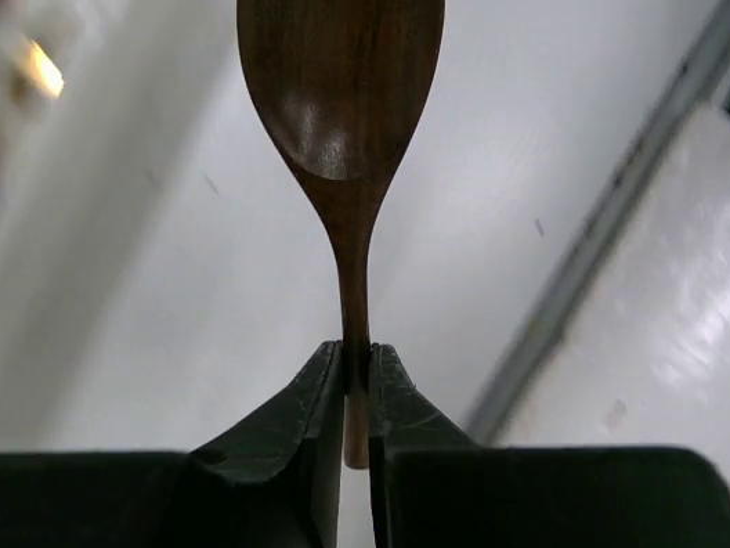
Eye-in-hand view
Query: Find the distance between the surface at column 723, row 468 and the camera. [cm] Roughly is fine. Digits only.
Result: 32
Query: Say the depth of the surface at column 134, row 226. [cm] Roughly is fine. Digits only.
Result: 27
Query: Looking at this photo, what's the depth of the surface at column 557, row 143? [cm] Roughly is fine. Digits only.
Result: 28
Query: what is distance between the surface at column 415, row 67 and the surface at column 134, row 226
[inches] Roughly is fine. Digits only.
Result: 8
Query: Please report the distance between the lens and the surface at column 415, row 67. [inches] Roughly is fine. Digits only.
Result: 5
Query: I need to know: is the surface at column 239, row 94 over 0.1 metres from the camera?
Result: yes
